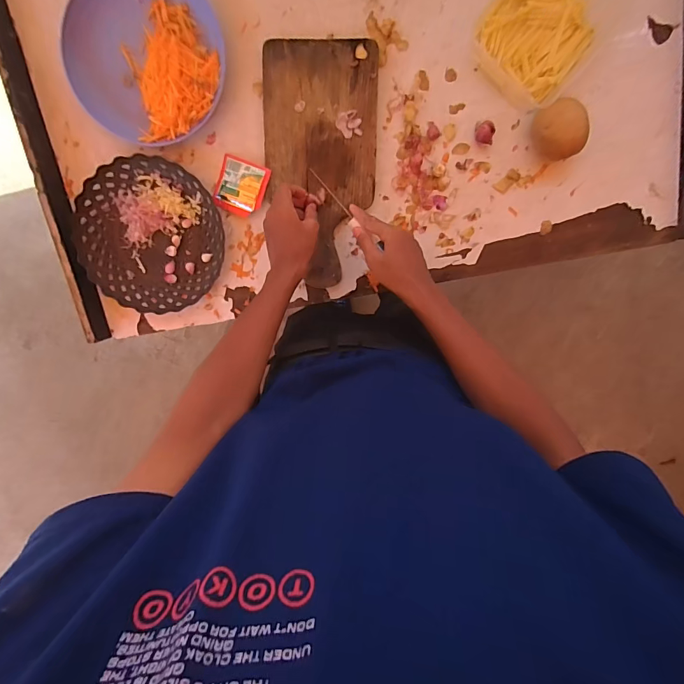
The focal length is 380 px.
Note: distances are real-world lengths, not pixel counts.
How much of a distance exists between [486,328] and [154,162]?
4.062 feet

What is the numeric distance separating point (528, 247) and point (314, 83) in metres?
0.414

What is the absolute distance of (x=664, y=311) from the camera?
1.415 metres

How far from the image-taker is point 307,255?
519mm

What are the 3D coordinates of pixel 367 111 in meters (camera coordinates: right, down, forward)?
(0.037, -0.337, 0.552)

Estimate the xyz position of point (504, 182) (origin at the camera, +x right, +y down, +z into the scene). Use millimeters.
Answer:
(251, -247, 585)

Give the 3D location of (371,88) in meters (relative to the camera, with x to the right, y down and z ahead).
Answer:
(0.043, -0.366, 0.548)

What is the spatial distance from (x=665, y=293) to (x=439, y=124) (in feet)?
4.365

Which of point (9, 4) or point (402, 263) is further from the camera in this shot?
point (9, 4)

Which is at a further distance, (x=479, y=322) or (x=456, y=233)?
(x=479, y=322)

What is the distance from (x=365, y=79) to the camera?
0.545 m

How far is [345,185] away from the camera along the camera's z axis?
0.579 meters

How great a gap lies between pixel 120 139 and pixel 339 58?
0.352 m

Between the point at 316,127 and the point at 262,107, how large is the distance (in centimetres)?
8.4

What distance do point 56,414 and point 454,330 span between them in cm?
174.7

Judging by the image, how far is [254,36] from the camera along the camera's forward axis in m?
0.550

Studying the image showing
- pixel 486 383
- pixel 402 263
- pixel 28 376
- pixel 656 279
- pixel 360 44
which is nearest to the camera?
pixel 486 383

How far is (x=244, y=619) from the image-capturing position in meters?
0.171

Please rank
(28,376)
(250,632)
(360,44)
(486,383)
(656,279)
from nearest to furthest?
(250,632), (486,383), (360,44), (656,279), (28,376)

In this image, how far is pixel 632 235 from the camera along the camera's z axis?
605 millimetres

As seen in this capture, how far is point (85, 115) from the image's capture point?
1.861 ft

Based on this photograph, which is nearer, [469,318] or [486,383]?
[486,383]

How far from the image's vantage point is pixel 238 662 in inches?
6.13
